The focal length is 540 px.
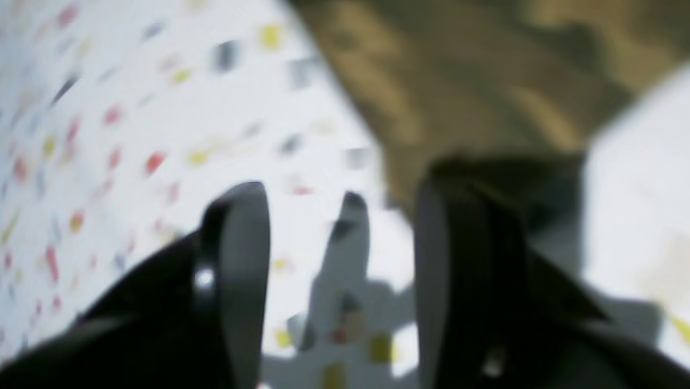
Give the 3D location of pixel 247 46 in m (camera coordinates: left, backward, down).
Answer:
(0.040, -0.231, -0.060)

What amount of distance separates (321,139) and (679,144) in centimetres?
11.8

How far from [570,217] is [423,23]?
8.0 centimetres

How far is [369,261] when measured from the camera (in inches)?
7.70

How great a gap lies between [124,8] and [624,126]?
0.235 meters

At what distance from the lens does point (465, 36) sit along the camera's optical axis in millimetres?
179

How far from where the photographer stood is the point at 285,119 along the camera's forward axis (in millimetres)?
219

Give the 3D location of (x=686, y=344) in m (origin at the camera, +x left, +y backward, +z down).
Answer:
(-0.093, -0.140, 0.041)

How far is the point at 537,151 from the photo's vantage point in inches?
6.49

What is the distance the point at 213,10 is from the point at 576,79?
0.155 m

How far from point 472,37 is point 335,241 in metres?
0.085

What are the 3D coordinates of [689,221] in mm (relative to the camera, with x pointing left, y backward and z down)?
(-92, -142, 7)

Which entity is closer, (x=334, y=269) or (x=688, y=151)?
(x=688, y=151)

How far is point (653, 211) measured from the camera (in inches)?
5.78

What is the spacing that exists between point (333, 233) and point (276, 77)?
0.220 ft

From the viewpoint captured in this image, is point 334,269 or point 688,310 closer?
point 688,310

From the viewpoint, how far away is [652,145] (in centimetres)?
14.8

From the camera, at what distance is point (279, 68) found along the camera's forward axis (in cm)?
22.2

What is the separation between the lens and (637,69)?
0.151 m

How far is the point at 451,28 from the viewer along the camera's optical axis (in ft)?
0.595
